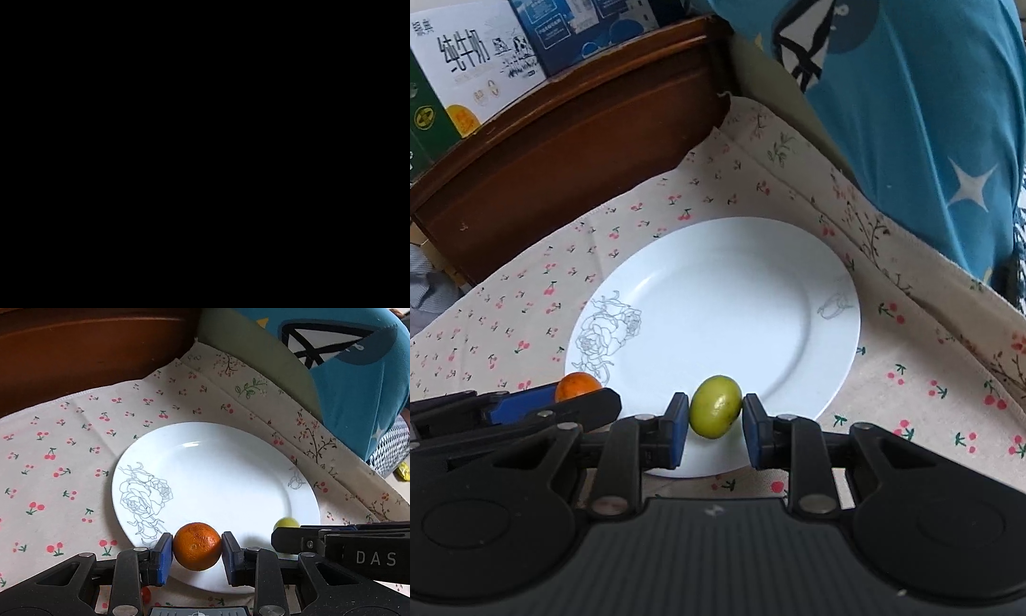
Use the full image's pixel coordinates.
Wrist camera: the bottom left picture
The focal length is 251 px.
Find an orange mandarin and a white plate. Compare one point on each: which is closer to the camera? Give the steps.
Orange mandarin: at (197, 545), depth ~ 13.7 cm
White plate: at (232, 464), depth ~ 27.3 cm
Comparison: 13.7 < 27.3
Closer to the camera: orange mandarin
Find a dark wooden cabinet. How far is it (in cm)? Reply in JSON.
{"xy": [64, 339], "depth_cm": 25.8}
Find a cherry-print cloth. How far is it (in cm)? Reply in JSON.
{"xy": [30, 464], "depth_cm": 21.0}
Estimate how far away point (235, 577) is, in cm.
10.3
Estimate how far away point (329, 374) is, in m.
0.219
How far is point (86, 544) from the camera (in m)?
0.178
